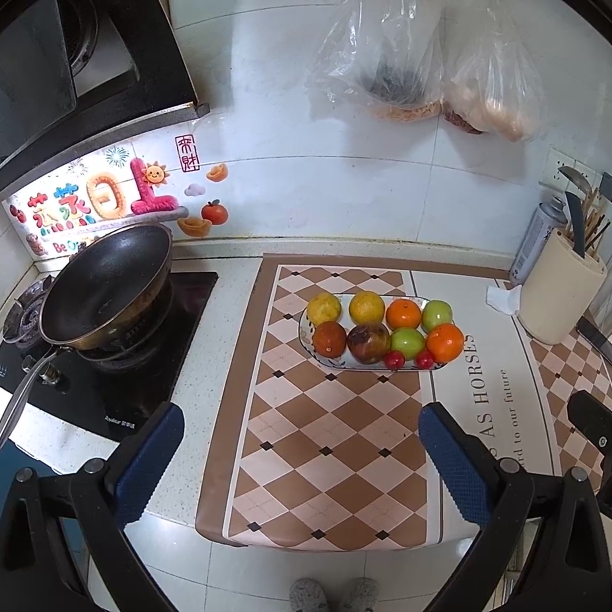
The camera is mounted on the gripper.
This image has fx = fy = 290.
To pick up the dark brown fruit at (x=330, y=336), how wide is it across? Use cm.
5.0
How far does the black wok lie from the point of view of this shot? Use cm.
52.0
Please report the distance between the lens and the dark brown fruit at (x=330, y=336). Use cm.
42.3
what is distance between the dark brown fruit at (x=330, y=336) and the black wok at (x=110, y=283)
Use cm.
47.3
